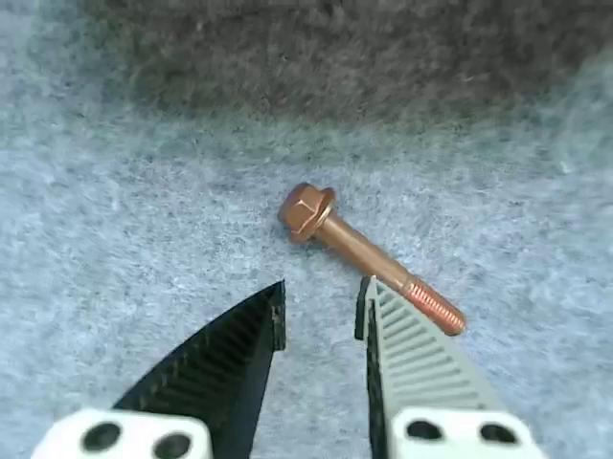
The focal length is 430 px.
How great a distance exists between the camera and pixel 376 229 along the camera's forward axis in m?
0.133

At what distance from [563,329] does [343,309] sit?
3.01 inches

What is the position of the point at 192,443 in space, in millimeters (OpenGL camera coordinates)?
(-17, -35, -70)

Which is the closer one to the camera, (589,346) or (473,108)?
(473,108)

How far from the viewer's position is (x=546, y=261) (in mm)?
139

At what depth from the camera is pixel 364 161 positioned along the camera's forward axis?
0.126 m

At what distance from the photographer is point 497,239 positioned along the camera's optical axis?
0.446ft

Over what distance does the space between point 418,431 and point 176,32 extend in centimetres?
10.8

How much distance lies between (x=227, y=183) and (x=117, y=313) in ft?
0.189

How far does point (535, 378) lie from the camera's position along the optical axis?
156mm

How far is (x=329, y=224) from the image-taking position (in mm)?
125

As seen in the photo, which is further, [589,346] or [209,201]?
[589,346]

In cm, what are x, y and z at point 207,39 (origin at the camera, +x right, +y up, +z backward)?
(-2.4, 4.9, -11.5)

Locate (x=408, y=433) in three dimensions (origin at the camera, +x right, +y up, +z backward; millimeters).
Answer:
(19, -36, -75)

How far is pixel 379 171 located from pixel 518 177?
41mm

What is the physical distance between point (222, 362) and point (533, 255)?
10.3 centimetres

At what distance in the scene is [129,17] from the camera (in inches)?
4.44

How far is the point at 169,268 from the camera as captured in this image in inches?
5.38

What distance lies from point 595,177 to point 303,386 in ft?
0.377

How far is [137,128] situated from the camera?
122mm
